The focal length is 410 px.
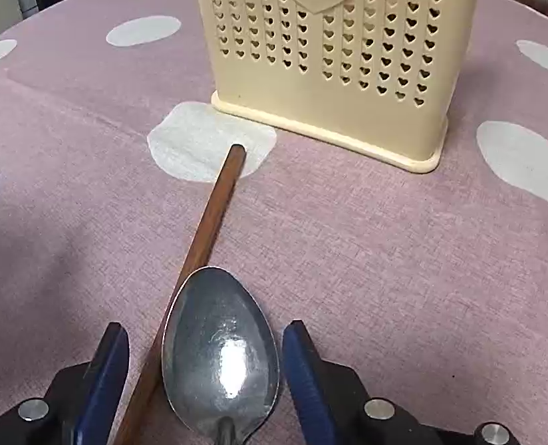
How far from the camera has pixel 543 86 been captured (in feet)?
0.882

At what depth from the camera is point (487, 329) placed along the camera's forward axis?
0.141 metres

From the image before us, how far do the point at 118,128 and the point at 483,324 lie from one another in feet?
0.693

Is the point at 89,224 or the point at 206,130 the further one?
the point at 206,130

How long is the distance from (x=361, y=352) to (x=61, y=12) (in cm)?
48.3

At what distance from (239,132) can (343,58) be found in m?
0.070

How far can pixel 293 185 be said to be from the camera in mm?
189

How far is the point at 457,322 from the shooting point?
0.143m

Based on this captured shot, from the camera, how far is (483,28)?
1.117 feet

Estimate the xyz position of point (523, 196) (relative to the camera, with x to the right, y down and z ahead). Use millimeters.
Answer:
(133, -14, 187)

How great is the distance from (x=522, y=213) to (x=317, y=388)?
0.152m

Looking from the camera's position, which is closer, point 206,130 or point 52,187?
point 52,187

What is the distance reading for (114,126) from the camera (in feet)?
0.731

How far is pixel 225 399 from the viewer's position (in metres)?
0.115

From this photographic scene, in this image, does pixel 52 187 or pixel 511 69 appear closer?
pixel 52 187

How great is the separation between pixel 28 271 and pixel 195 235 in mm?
77

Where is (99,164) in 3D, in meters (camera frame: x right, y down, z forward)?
(-0.092, -0.031, 0.202)

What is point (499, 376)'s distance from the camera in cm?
12.8

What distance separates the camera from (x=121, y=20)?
0.349 metres

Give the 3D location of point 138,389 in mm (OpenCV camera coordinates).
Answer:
(-44, 56, 123)

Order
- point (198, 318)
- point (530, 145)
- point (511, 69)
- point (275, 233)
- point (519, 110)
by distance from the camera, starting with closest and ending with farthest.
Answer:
point (198, 318)
point (275, 233)
point (530, 145)
point (519, 110)
point (511, 69)

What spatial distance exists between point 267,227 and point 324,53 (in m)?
0.083

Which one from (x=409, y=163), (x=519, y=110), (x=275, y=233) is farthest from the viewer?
(x=519, y=110)
